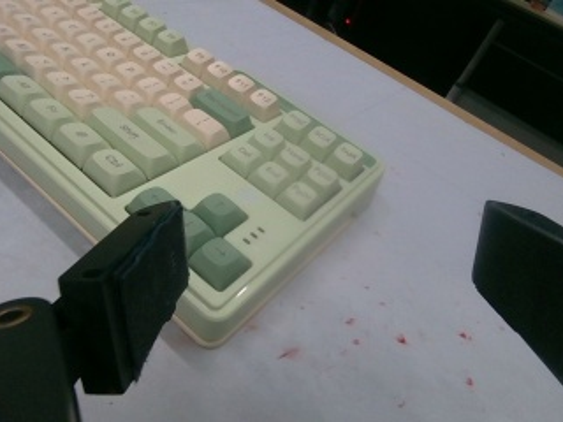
If this photo were flipped top-to-bottom, on which side of centre would the keyboard at 129,120 be: right or left?
=> Left.
To centre the keyboard at 129,120 in the shot, which way should the camera pan, left or right?
=> Left.
